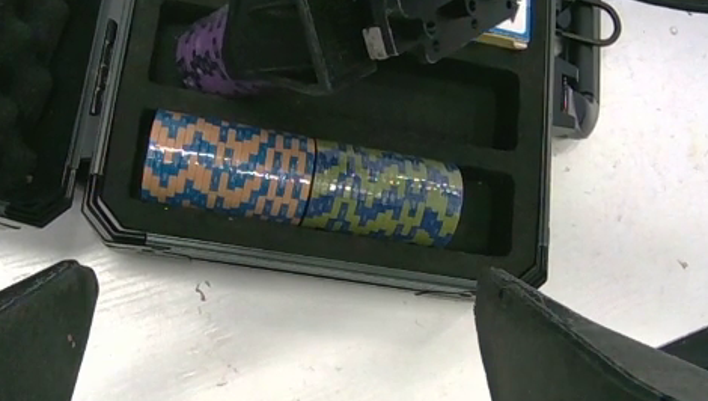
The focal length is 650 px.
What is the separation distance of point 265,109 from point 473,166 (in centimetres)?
10.1

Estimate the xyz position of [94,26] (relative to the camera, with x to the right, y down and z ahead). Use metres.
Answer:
(-0.110, -0.074, 0.269)

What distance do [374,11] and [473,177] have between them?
0.155m

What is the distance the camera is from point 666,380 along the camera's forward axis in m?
0.085

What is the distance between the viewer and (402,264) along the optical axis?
29.0 centimetres

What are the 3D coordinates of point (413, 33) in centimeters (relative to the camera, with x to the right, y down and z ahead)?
(1.6, -4.5, 17.7)

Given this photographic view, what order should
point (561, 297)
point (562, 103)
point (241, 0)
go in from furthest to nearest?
1. point (561, 297)
2. point (562, 103)
3. point (241, 0)

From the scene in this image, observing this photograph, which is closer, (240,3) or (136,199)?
(240,3)

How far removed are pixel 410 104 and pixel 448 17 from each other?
0.137m

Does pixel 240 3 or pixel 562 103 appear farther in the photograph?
pixel 562 103

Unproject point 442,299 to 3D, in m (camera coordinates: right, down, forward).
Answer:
(0.046, 0.052, 0.348)

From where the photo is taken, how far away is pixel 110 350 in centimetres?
29.4

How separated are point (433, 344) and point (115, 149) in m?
0.186

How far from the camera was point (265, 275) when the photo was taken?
12.70 inches

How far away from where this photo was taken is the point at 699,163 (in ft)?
1.364

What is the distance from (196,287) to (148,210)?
0.205ft

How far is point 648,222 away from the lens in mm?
396

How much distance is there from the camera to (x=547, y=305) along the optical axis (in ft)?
0.385

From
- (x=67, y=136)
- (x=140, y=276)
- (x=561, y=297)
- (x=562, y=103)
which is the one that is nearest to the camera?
(x=67, y=136)

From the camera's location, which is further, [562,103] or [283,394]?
[562,103]

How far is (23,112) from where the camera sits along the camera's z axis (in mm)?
252

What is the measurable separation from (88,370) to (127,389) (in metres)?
0.020

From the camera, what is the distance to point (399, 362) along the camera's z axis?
334mm
